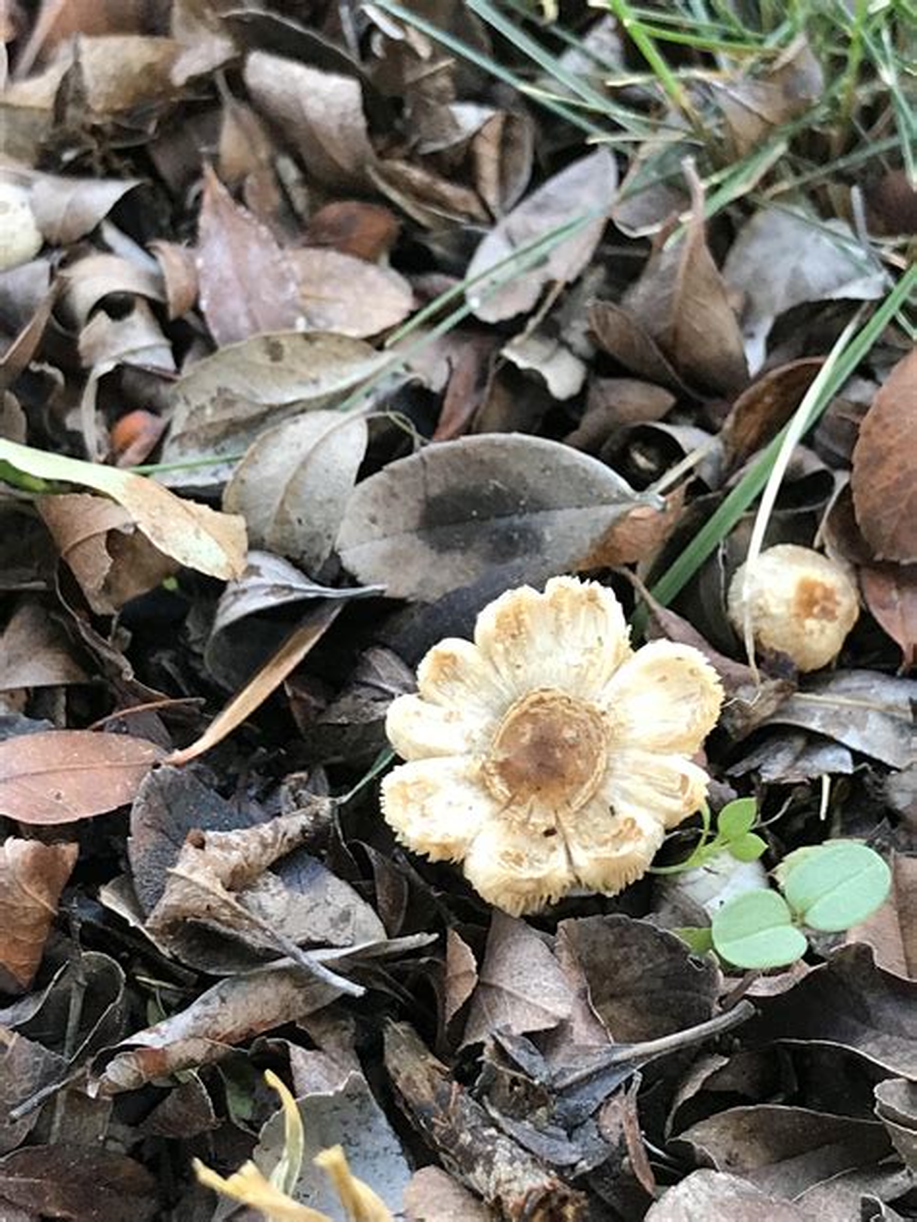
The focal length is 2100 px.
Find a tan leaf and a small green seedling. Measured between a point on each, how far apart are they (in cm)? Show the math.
Tan leaf: pixel (262, 389), depth ≈ 35.1 cm
Small green seedling: pixel (798, 905), depth ≈ 28.4 cm
Offset across the image ≈ 11.0 cm
Depth offset = 35.1 - 28.4 = 6.7 cm
Straight-line distance = √(offset across the image² + depth offset²) = √(11.0² + 6.7²) = 12.9 cm
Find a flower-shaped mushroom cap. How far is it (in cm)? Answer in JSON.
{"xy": [548, 747], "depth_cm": 29.8}
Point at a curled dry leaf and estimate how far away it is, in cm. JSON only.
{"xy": [478, 513], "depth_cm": 32.9}
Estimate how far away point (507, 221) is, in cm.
37.5
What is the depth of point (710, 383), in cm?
35.5
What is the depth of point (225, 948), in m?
0.29
